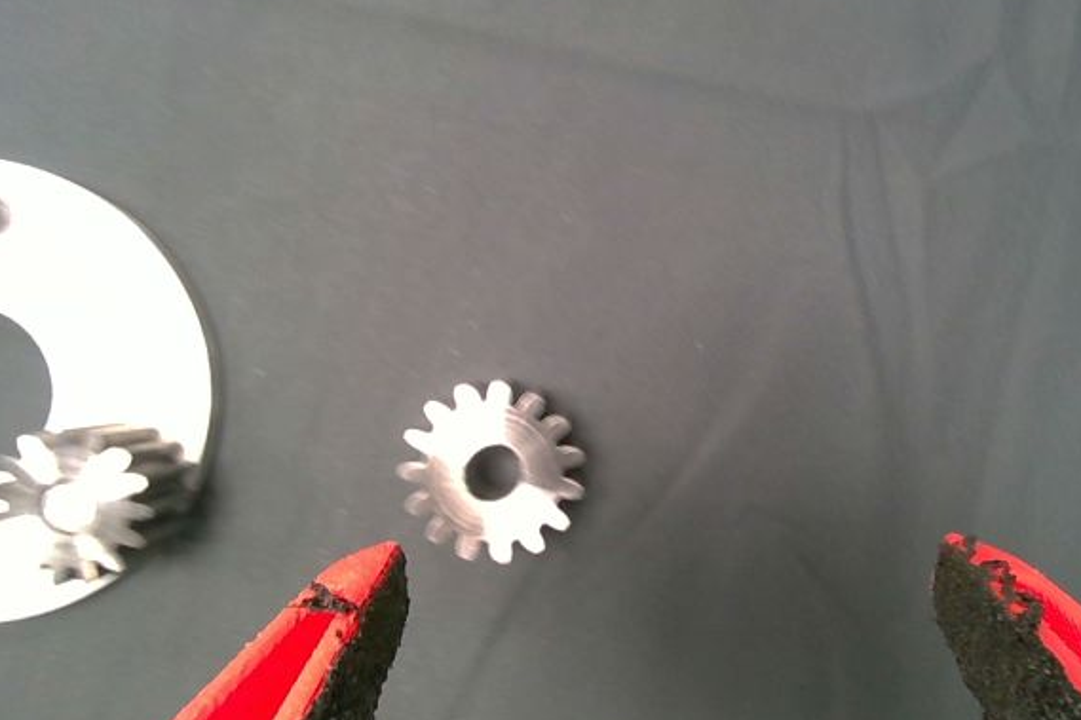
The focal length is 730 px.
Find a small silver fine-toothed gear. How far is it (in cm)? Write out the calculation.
Pixel: (491, 430)
Endpoints: (482, 546), (504, 383)
Span in the image = √((504 − 482)² + (546 − 383)²) = 164 px
Physical span ≈ 4.7 cm
Depth = focal length × physical span ÷ span in the image = 730 × 4.7 ÷ 164 = 20.9 cm
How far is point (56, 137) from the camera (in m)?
0.225
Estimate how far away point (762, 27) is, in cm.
24.1
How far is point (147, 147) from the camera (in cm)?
22.7
